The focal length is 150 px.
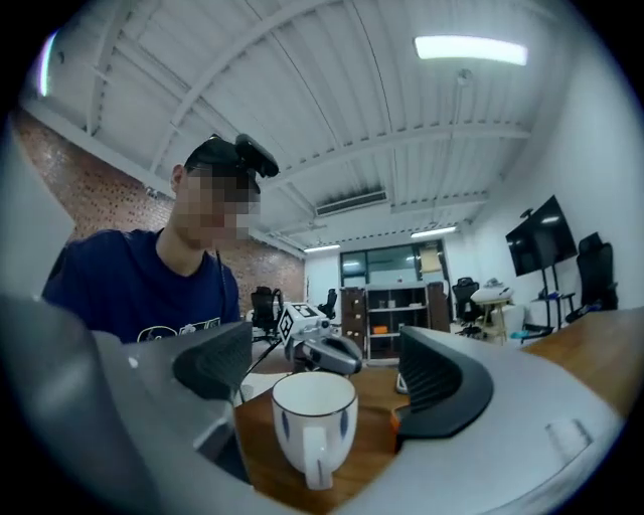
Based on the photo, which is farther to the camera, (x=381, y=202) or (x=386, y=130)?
(x=381, y=202)

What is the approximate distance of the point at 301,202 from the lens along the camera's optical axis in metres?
3.008

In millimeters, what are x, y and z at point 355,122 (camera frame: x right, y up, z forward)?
(383, 1651, 1542)

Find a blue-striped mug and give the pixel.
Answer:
(313, 412)

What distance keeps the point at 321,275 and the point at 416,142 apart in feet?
14.898

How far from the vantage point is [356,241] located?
5.160 meters

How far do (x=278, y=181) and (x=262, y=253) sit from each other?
2.274 meters

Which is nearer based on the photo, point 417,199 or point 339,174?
point 339,174

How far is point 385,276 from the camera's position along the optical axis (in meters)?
4.684

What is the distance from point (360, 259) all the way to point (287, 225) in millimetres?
2739

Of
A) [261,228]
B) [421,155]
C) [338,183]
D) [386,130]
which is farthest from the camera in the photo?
[261,228]

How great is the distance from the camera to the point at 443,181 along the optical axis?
231.3cm

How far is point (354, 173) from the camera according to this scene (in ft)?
7.777

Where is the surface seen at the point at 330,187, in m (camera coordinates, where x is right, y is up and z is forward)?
(0.100, 1.257, 2.775)

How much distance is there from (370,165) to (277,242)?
332.9 cm

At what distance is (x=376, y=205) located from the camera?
261.7cm

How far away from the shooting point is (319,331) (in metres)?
0.312

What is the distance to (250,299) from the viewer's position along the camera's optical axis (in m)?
3.331
